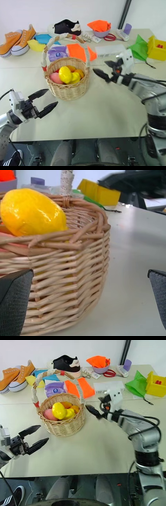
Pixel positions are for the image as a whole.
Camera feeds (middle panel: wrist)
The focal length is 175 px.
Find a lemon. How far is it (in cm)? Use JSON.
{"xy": [32, 211], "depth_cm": 16.6}
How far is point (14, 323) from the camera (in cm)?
7.5
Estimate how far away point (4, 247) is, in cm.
12.0
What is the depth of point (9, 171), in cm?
57.0
